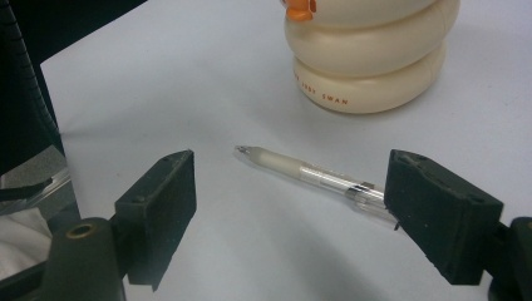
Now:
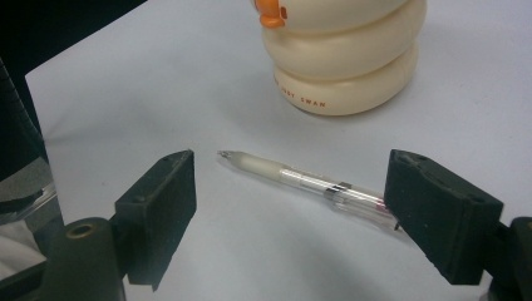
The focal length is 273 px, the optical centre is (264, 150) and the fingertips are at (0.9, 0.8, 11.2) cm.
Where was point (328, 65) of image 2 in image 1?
[353, 62]
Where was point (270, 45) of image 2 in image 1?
[293, 40]
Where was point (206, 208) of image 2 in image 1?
[221, 204]
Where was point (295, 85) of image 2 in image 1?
[317, 81]
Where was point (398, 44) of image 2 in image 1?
[426, 43]
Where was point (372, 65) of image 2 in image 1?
[399, 63]
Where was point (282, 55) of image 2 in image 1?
[305, 50]
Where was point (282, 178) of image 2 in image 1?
[302, 175]
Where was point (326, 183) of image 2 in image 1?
[348, 182]
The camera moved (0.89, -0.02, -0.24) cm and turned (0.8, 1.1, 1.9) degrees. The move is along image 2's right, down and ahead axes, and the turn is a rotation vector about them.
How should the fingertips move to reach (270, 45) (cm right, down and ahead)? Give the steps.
Same point in image 1: (293, 40)
Lens distortion: small
Without the rotation = (293, 40) rotated by (-0.8, -1.1, -1.9) degrees = (284, 44)
Disparity in x = 284 - 270 = 14 px
Pixels from centre = 284 - 264 = 20 px
Depth = (focal length * move right - pixels from centre * move ahead) / disparity = (273 * 0.89 - 20 * (-0.24)) / 14 = (242.97 - (-4.8)) / 14 = 247.77 / 14 = 17.7 cm
Right of the camera = (x - centre x) * depth / focal length = (270 - 264) * 17.7 / 273 = 0.4 cm
Down from the camera = (y - centre y) * depth / focal length = (45 - 150) * 17.7 / 273 = -6.8 cm
Offset = (right, down, depth) - fingertips = (0.4, -6.8, 17.7) - (0.9, 0.8, 11.2) = (-0.5, -7.6, 6.5) cm
Between the fingers? no
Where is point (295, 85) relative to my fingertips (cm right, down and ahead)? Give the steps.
Same point in image 1: (317, 81)
Lens distortion: small
Without the rotation = (317, 81) rotated by (-0.8, -1.1, -1.9) degrees = (309, 84)
Disparity in x = 309 - 295 = 14 px
Pixels from centre = 309 - 264 = 45 px
Depth = (focal length * move right - pixels from centre * move ahead) / disparity = (273 * 0.89 - 45 * (-0.24)) / 14 = (242.97 - (-10.8)) / 14 = 253.77 / 14 = 18.1 cm
Right of the camera = (x - centre x) * depth / focal length = (295 - 264) * 18.1 / 273 = 2.1 cm
Down from the camera = (y - centre y) * depth / focal length = (85 - 150) * 18.1 / 273 = -4.3 cm
Offset = (right, down, depth) - fingertips = (2.1, -4.3, 18.1) - (0.9, 0.8, 11.2) = (1.2, -5.1, 6.9) cm
Between the fingers? no
